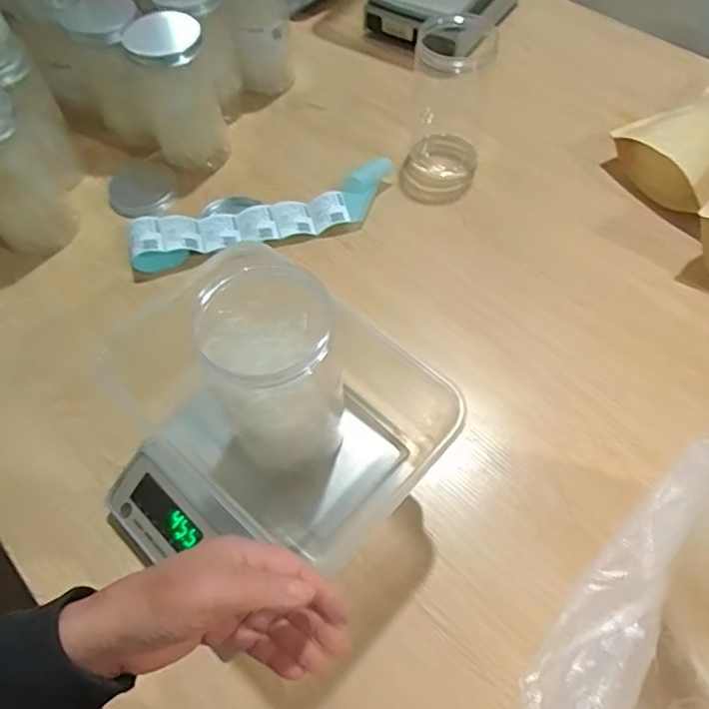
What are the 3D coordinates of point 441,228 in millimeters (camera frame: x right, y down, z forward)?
(114, -165, 754)

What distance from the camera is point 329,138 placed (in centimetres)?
91.0

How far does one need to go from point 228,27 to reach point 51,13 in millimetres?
197

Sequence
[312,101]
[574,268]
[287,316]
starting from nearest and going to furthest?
[287,316] → [574,268] → [312,101]

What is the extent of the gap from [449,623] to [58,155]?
70.0 cm

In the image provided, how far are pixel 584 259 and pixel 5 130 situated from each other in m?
0.673

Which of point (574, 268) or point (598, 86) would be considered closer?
point (574, 268)

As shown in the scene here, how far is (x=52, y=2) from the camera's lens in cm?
64.4

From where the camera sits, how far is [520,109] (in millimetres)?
907

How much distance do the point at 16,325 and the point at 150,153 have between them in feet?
0.979

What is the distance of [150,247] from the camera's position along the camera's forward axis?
699 millimetres

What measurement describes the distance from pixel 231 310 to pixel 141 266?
0.353 meters

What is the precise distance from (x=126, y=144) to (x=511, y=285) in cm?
54.2

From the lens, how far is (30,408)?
73.8 cm

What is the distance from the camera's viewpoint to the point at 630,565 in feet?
1.072

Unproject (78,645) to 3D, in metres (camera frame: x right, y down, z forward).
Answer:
(-0.136, 0.144, 0.285)

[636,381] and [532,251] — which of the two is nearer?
[636,381]

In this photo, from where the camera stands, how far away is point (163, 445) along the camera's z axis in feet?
1.800

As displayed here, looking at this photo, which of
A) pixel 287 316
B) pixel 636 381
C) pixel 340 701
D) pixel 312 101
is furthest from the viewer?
pixel 312 101

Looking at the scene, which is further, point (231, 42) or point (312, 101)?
point (312, 101)

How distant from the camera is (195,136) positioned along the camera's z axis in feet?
2.483

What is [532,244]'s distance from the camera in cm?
74.3

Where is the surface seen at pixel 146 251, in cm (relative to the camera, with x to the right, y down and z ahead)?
(-25.2, -12.5, 70.0)
